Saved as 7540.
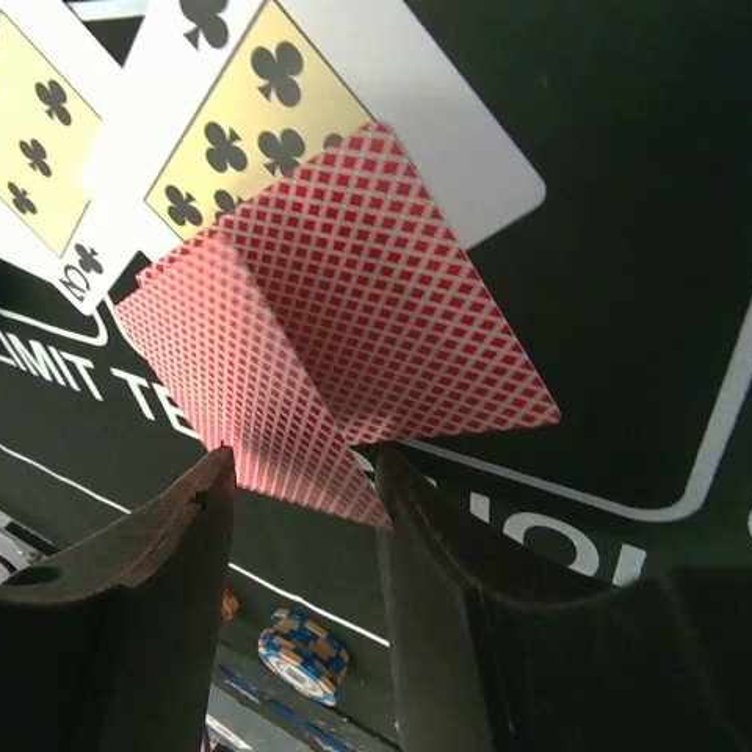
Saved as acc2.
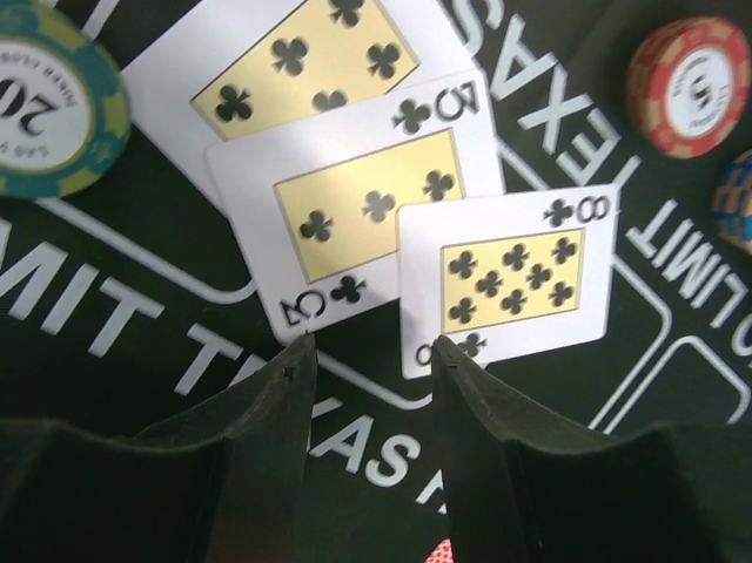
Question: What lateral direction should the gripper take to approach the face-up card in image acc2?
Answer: Right.

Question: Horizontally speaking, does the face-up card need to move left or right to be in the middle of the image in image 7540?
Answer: Right.

